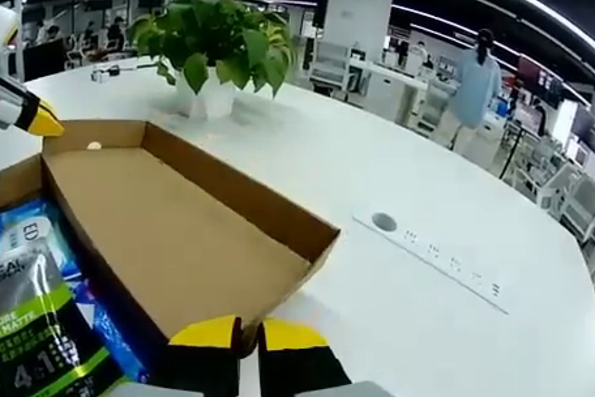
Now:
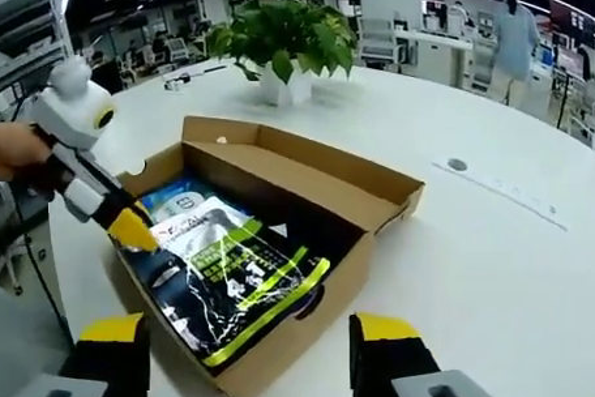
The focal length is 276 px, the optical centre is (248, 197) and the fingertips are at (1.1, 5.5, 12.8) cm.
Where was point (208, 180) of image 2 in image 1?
[59, 207]
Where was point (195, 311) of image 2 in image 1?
out of view
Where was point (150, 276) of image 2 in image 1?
out of view
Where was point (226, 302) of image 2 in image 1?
[12, 393]
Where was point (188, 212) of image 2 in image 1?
[21, 248]
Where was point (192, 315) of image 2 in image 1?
out of view
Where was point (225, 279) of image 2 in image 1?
[15, 362]
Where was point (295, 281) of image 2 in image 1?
[85, 394]
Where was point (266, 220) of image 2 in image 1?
[89, 284]
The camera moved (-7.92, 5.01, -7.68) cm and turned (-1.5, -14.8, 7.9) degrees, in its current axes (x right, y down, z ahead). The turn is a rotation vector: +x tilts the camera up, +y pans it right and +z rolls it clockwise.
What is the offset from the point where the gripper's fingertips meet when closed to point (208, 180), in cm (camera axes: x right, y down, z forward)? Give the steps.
In image 1: (59, 207)
Lens distortion: too large to triangulate
Estimated depth ≈ 36.8 cm
Right of the camera = (x − centre x) × depth ÷ focal length = (208 − 248) × 36.8 ÷ 276 = -5.3 cm
Down from the camera = (y − centre y) × depth ÷ focal length = (180 − 197) × 36.8 ÷ 276 = -2.3 cm
From the fingertips = (right, down, depth) − fingertips = (-5.3, -2.3, 36.8) − (1.1, 5.5, 12.8) = (-6.4, -7.8, 24.0) cm
Would closing now pinch that exact spot? no
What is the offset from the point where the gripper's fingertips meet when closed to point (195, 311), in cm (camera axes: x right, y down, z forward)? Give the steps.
In image 1: out of view, so can't triangulate
Estimated depth ≈ 18.4 cm
Right of the camera ≈ -3.8 cm
Down from the camera ≈ 8.2 cm
From the fingertips = (right, down, depth) − fingertips = (-3.8, 8.2, 18.4) − (1.1, 5.5, 12.8) = (-4.9, 2.7, 5.6) cm
Would closing now pinch that exact spot? no
